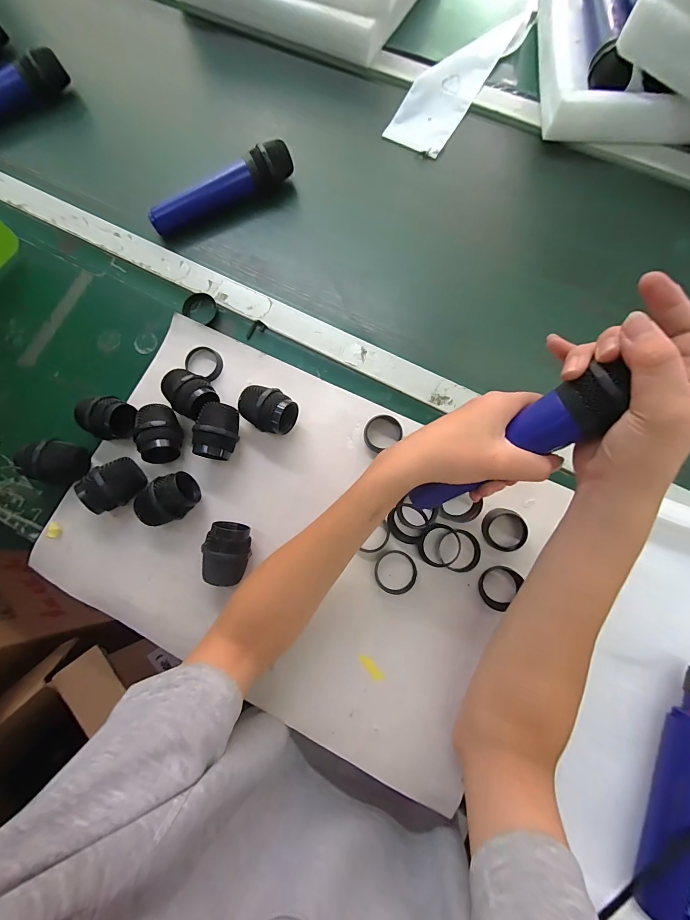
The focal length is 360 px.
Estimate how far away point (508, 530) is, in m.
0.376
